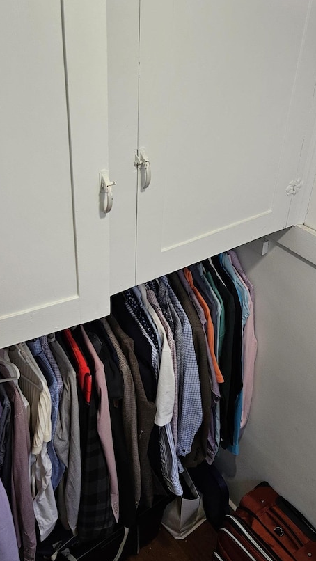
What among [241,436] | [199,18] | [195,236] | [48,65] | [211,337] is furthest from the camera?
[241,436]

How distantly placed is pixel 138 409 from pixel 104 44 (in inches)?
38.2

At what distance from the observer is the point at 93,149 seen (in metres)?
1.01

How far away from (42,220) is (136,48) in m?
0.35

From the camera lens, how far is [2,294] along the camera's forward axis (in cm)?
105

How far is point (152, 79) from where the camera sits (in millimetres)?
1060

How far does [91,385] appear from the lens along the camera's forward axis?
1.43 metres

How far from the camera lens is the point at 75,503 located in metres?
1.59

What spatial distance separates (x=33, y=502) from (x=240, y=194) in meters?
0.95

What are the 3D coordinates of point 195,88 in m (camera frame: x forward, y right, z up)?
(1.14, 0.07, 0.39)

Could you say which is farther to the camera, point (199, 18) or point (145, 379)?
point (145, 379)

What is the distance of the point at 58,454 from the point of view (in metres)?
1.50

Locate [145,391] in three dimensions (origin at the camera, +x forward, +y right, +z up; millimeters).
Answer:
(1537, -34, -295)

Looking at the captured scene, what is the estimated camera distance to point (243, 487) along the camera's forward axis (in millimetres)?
2213

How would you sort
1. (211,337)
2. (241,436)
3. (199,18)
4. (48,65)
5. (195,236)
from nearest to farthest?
(48,65)
(199,18)
(195,236)
(211,337)
(241,436)

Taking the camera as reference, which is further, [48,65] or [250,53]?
[250,53]

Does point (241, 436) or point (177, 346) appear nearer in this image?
point (177, 346)

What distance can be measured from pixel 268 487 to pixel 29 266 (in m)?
1.38

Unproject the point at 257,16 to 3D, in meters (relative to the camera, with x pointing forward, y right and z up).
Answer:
(1.15, 0.20, 0.54)

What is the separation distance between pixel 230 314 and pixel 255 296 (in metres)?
0.17

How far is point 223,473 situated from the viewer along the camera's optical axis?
90.4 inches

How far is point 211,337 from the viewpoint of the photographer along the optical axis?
1655mm

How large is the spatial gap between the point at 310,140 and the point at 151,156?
51 centimetres
